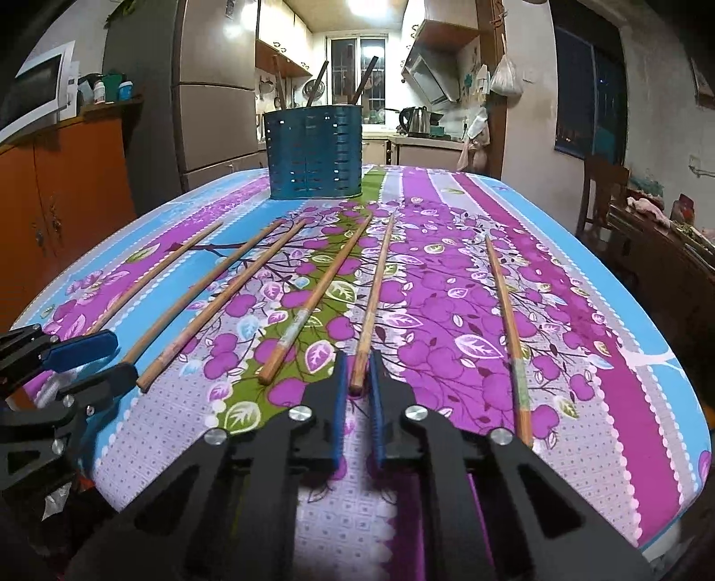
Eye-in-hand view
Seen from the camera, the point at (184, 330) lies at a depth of 15 centimetres.
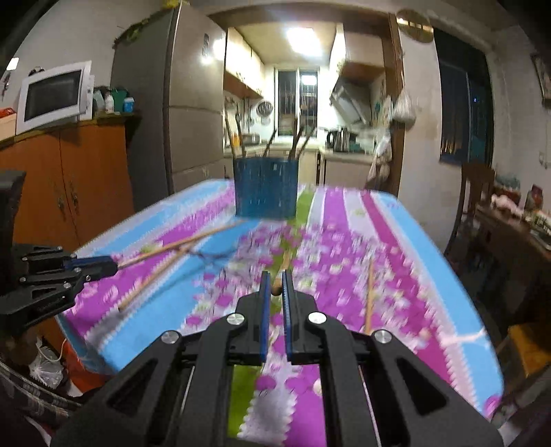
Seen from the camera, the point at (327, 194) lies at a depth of 69 centimetres.
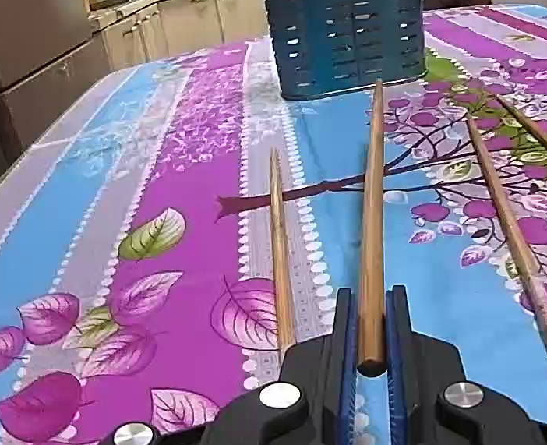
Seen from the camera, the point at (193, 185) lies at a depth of 34 centimetres.
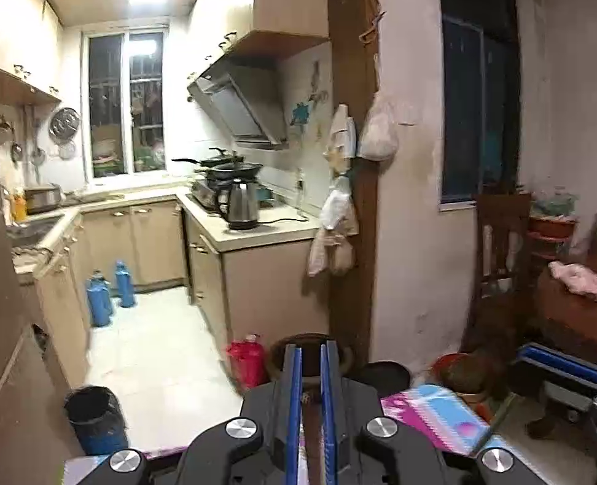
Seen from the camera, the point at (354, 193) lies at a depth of 154 centimetres.
